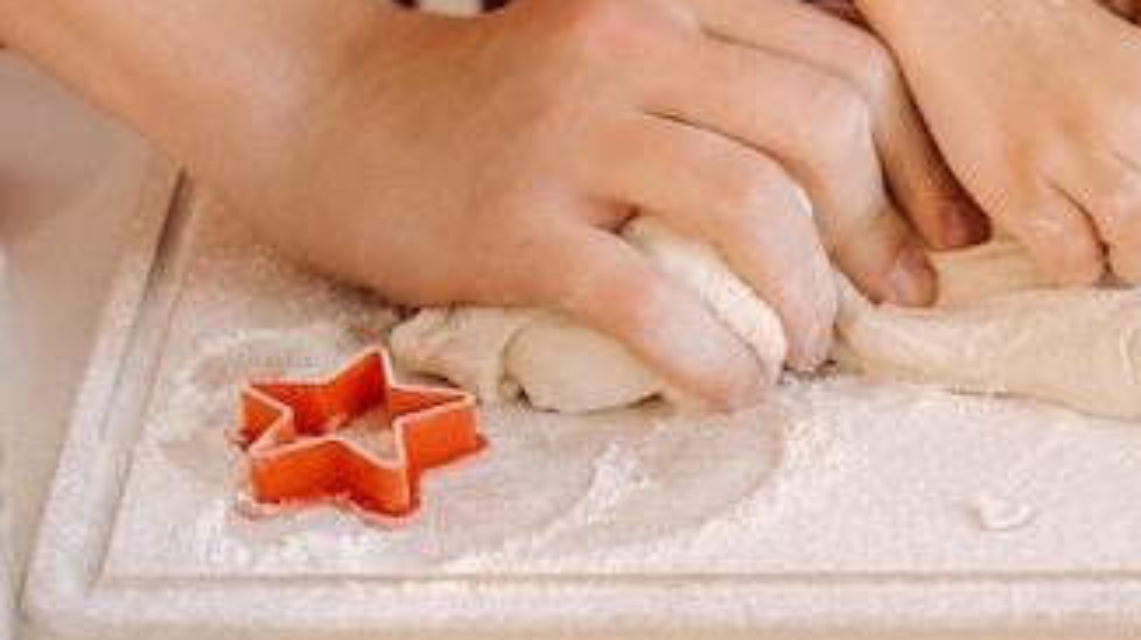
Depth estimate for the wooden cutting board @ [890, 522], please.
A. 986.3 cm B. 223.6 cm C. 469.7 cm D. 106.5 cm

D.

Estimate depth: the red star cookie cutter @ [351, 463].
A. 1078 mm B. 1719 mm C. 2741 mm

A.

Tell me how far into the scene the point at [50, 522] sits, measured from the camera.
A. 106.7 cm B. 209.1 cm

A.

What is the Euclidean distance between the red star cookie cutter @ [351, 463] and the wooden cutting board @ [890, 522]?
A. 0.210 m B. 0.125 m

B.

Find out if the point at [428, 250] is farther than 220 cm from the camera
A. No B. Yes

A.

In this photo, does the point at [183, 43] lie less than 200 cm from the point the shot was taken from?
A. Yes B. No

A.

